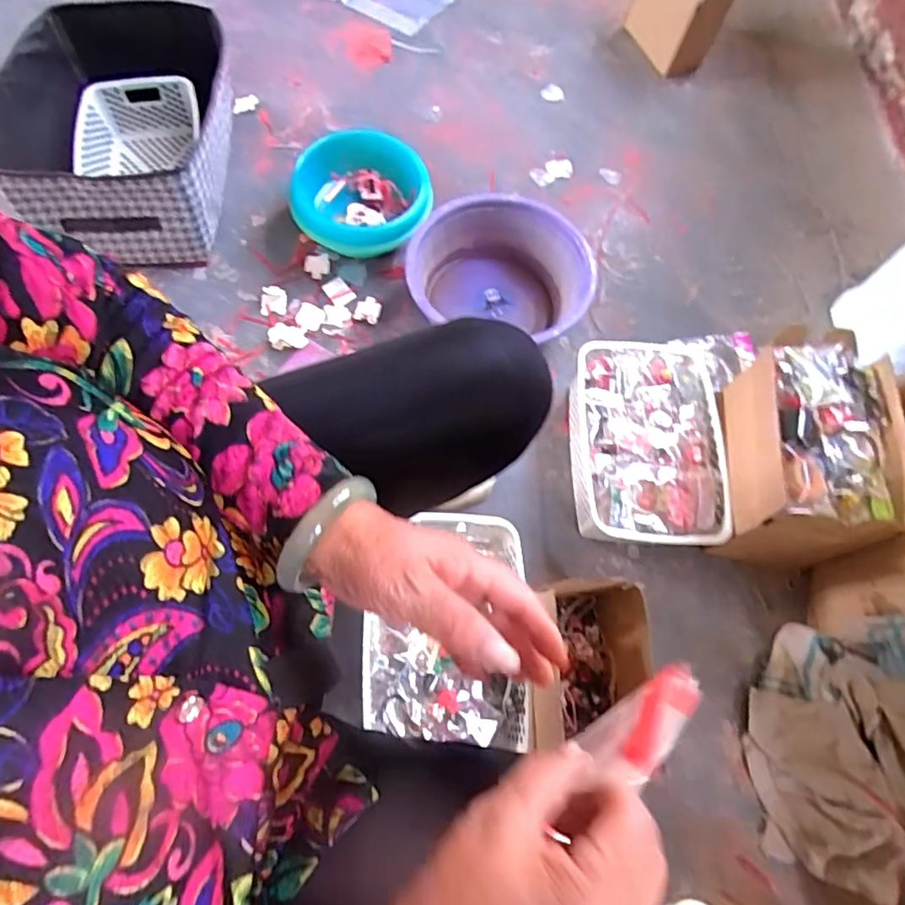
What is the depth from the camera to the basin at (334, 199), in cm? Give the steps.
Edges: (288, 193), (432, 193)
Physical size across the view: about 25.2 cm
Size in pixels = 432 - 288 = 144 px
Focal length: about 570 px
Distance from the camera = focal length * physical size / size in pixels = 570 * 25.2 / 144 = 99.8 cm
